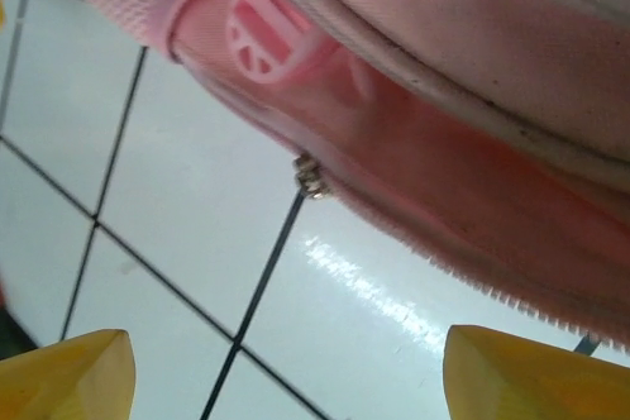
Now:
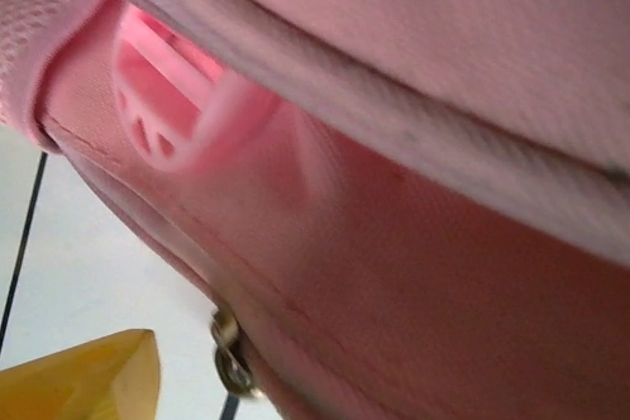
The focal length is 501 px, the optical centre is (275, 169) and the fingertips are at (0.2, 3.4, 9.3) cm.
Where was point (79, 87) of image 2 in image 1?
[201, 22]
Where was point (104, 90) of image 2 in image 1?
[218, 25]
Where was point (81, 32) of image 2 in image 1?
out of view
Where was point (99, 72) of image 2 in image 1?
[215, 13]
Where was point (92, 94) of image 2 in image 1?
[210, 27]
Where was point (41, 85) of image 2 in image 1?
[177, 18]
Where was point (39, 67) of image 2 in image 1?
[177, 6]
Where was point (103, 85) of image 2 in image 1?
[217, 22]
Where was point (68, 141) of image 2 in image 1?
[192, 56]
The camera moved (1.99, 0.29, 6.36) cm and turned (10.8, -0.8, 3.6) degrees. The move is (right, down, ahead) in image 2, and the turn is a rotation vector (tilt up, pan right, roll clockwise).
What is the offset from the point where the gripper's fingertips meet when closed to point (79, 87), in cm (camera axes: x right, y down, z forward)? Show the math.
In image 1: (201, 22)
Lens distortion: small
With the camera's turn undone = (201, 22) rotated by (-10.8, 0.8, -3.6) degrees = (205, 125)
Disparity in x = 205 - 79 = 126 px
Pixels from centre = 205 - 275 = -70 px
Depth = (focal length * move right - pixels from centre * move ahead) / disparity = (501 * 1.99 - (-70) * 6.36) / 126 = (996.99 - (-445.2)) / 126 = 1442.19 / 126 = 11.4 cm
Right of the camera = (x - centre x) * depth / focal length = (79 - 275) * 11.4 / 501 = -4.5 cm
Down from the camera = (y - centre y) * depth / focal length = (87 - 169) * 11.4 / 501 = -1.9 cm
From the fingertips = (right, down, depth) - fingertips = (-4.5, -1.9, 11.4) - (0.2, 3.4, 9.3) = (-4.7, -5.3, 2.1) cm
Would closing now pinch that exact spot? no
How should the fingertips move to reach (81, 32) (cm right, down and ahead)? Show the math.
In image 1: out of view, so can't triangulate
Depth by eye: about 10.5 cm
Right of the camera = (x - centre x) * depth / focal length = (81 - 275) * 10.5 / 501 = -4.1 cm
Down from the camera = (y - centre y) * depth / focal length = (32 - 169) * 10.5 / 501 = -2.9 cm
From the fingertips = (right, down, depth) - fingertips = (-4.1, -2.9, 10.5) - (0.2, 3.4, 9.3) = (-4.3, -6.3, 1.2) cm
Would closing now pinch that exact spot? no
